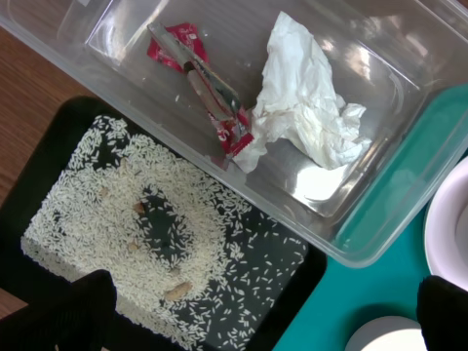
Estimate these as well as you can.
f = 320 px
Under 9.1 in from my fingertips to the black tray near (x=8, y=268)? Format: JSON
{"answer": false}
